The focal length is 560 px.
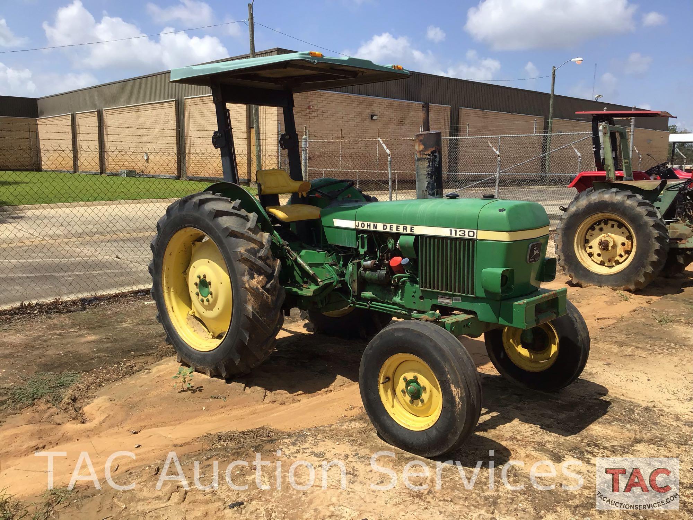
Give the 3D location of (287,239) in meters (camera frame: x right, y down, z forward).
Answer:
(-0.50, -0.17, 4.75)

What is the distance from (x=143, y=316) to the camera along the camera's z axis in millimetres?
6040

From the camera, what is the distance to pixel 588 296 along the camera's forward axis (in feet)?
24.3

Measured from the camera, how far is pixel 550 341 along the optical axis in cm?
418

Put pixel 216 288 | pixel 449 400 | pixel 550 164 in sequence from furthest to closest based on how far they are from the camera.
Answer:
pixel 550 164 → pixel 216 288 → pixel 449 400

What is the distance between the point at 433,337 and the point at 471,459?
2.43 ft

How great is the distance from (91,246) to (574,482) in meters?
9.16

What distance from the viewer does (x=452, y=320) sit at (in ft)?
11.7

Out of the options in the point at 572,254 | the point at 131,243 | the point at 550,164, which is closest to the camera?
the point at 572,254

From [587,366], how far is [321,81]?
11.3ft

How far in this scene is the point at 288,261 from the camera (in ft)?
14.6

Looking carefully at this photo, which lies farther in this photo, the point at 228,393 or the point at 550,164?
the point at 550,164

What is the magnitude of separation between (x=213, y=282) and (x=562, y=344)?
8.89 feet

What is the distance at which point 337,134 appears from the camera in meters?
21.1

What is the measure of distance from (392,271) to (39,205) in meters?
13.8

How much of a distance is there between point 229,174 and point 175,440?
2.25 metres

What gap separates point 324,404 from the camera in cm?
408

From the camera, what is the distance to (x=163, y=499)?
282 cm

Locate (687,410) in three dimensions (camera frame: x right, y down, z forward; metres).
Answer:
(2.47, 1.09, 4.07)

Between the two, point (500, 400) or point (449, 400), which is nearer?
point (449, 400)

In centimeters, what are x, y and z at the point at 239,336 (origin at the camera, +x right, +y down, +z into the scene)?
(-78, 56, 411)

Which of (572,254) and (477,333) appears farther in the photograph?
(572,254)

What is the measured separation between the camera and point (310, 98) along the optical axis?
2000 centimetres
